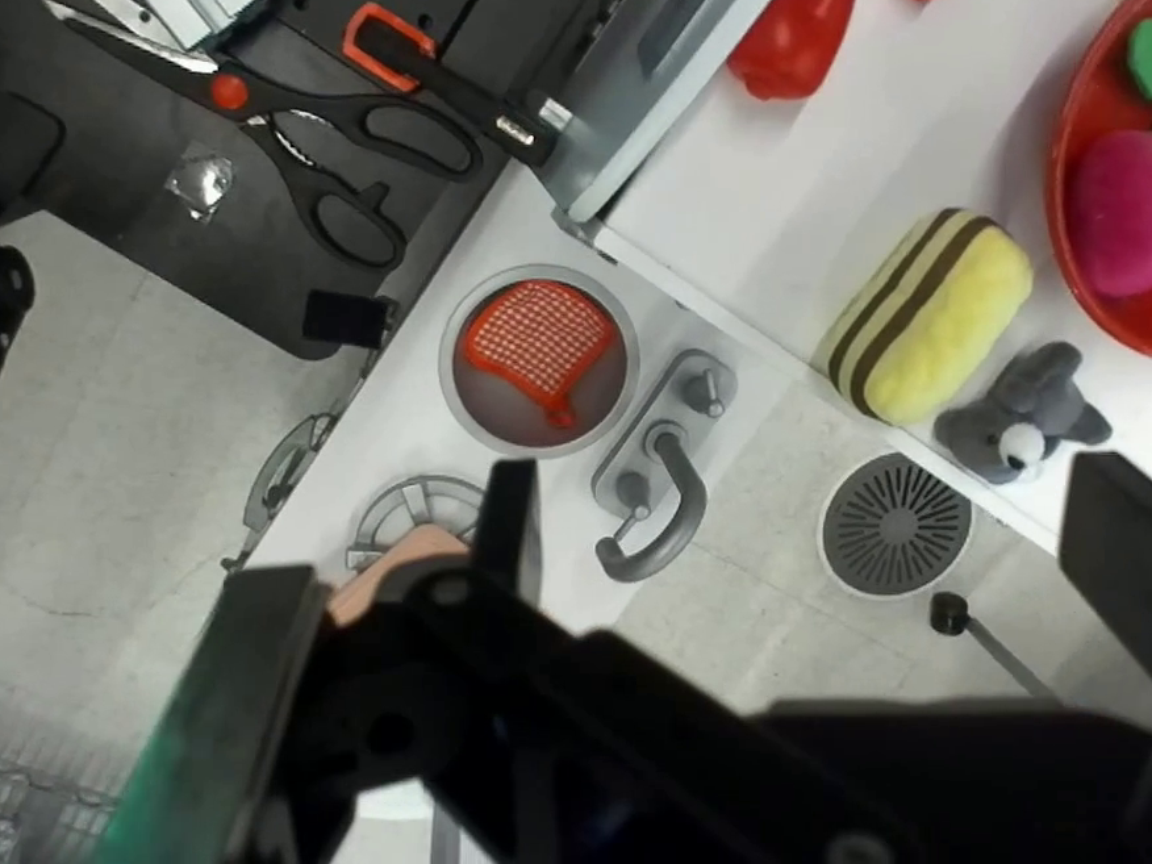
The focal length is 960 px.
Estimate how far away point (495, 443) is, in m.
0.792
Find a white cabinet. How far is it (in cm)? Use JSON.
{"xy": [935, 90], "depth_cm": 39.0}
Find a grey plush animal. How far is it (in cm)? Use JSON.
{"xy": [1027, 408], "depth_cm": 39.8}
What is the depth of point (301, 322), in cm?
49.6
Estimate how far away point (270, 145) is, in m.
0.460
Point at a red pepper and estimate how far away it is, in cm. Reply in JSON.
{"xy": [796, 28], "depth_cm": 33.9}
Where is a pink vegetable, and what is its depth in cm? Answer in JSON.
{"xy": [1140, 218], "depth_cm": 36.8}
